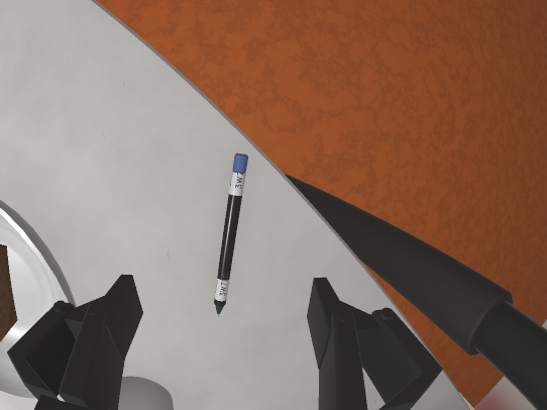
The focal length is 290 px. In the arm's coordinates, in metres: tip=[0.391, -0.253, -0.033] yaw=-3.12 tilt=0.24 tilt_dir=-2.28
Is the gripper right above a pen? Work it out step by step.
Pen: at (230, 229)
Going straight down, the gripper lands at: (213, 240)
Gap right in the picture: about 0.010 m
Gap up in the picture: about 0.009 m
Picture right, in the arm's axes = (cos(yaw), sin(yaw)) = (cos(-3.12), sin(-3.12)) = (-1.000, -0.022)
Picture up, in the arm's axes = (-sin(yaw), cos(yaw)) = (0.022, -1.000)
Move = gap right * picture right + gap up * picture up = 0.010 * (-1.000, -0.022) + 0.009 * (0.022, -1.000) = (-0.010, -0.009) m
New position = tip + move = (0.391, -0.253) + (-0.010, -0.009) = (0.381, -0.262) m
Length of the move = sqrt((-0.010)^2 + (-0.009)^2) = 0.013 m
Lined up (within 0.02 m)? 0.013 < 0.02, so yes
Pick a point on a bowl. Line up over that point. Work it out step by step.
Bowl: at (25, 270)
Going straight down, the gripper lands at: (213, 240)
Gap right in the picture: about -0.130 m
Gap up in the picture: about -0.015 m
Picture right, in the arm's axes = (cos(yaw), sin(yaw)) = (cos(-3.12), sin(-3.12)) = (-1.000, -0.022)
Picture up, in the arm's axes = (-sin(yaw), cos(yaw)) = (0.022, -1.000)
Move = gap right * picture right + gap up * picture up = -0.130 * (-1.000, -0.022) + (-0.015) * (0.022, -1.000) = (0.130, 0.018) m
New position = tip + move = (0.391, -0.253) + (0.130, 0.018) = (0.521, -0.235) m
Length of the move = sqrt(0.130^2 + 0.018^2) = 0.131 m
Lined up before moving (within 0.02 m)? 0.131 >= 0.02, so no
